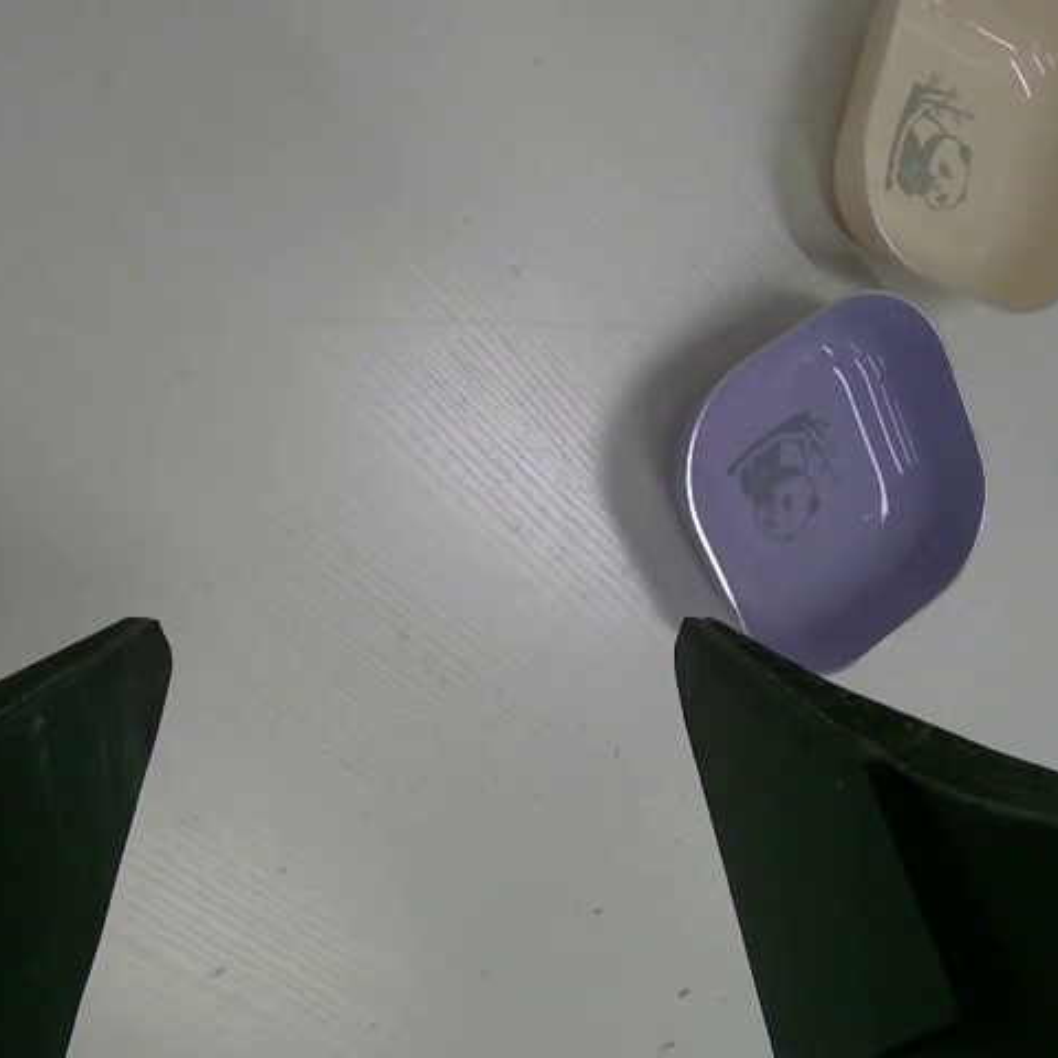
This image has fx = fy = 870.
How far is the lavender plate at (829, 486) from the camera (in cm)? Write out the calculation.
Physical size ≈ 12.9 cm
Edges: (712, 565), (962, 408)
Size in pixels = √((962 - 712)² + (565 - 408)²) = 295 px
Depth = focal length × physical size / size in pixels = 870 × 12.9 / 295 = 38.0 cm
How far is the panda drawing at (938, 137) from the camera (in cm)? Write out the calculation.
Physical size ≈ 4.9 cm
Edges: (922, 196), (952, 90)
Size in pixels = √((952 - 922)² + (196 - 90)²) = 110 px
Depth = focal length × physical size / size in pixels = 870 × 4.9 / 110 = 38.8 cm
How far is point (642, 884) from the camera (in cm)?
38.7
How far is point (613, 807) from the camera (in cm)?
37.7
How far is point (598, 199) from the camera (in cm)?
33.7
